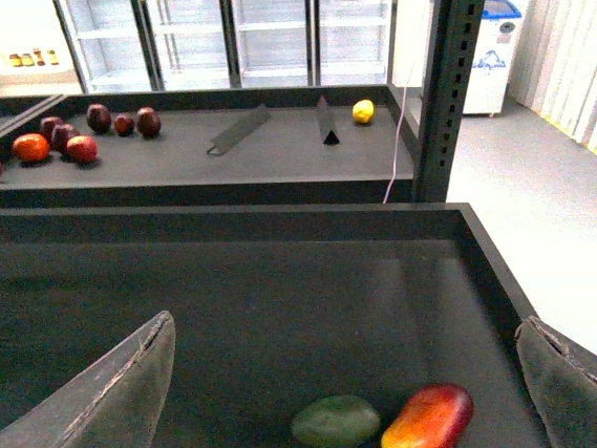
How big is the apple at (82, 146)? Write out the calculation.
Real span ≈ 7.8 cm
Endpoints: (82, 135), (82, 163)
Span in the image = 163 − 135 = 28 px
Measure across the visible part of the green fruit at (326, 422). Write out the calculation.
Real span ≈ 9.8 cm
Endpoints: (292, 422), (379, 422)
Span in the image = 379 − 292 = 87 px
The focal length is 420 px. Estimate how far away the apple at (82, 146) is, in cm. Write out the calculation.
Distance = focal length × real span / span in the image = 420 × 7.8 / 28 = 117.0 cm
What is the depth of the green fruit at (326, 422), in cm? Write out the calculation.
Distance = focal length × real span / span in the image = 420 × 9.8 / 87 = 47.3 cm
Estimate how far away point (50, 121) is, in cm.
128.0
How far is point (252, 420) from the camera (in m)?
0.510
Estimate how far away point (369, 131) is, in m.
1.330
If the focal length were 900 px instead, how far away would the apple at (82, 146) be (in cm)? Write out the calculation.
Distance = focal length × real span / span in the image = 900 × 7.8 / 28 = 250.7 cm
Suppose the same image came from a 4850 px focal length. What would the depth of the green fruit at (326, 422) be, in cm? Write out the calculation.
Distance = focal length × real span / span in the image = 4850 × 9.8 / 87 = 546.3 cm
